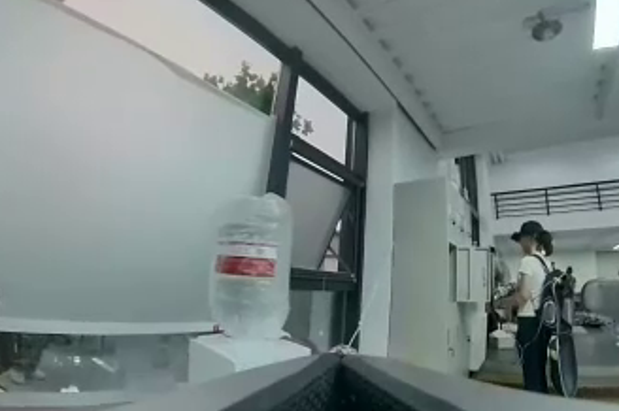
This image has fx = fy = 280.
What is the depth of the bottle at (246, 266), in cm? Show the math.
True size ≈ 23.6 cm
Endpoints: (212, 266), (287, 266)
Apparent size = 287 − 212 = 75 px
Depth = focal length × true size ÷ apparent size = 280 × 23.6 ÷ 75 = 88.1 cm
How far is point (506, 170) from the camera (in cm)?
744.3
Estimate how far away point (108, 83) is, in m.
0.934
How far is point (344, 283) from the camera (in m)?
2.093
